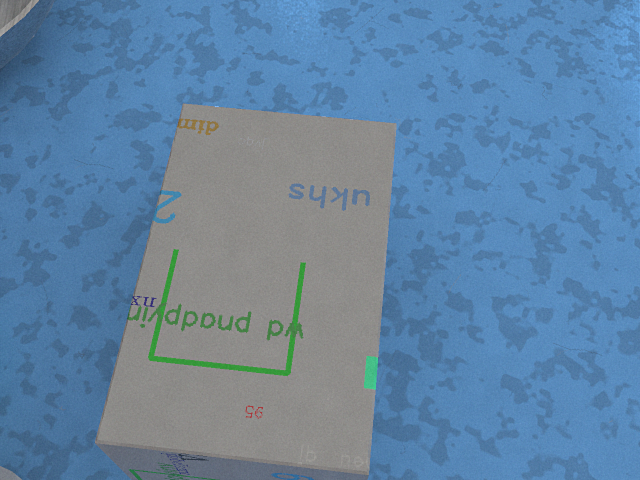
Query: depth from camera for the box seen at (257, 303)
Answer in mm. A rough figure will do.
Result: 240 millimeters
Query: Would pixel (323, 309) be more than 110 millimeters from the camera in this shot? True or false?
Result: true
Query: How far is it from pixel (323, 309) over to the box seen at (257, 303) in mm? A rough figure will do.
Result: 21 millimeters
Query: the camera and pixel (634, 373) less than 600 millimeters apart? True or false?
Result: true
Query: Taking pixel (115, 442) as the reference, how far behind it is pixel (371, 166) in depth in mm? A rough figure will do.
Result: 48 millimeters
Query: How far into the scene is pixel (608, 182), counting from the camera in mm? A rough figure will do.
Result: 341 millimeters
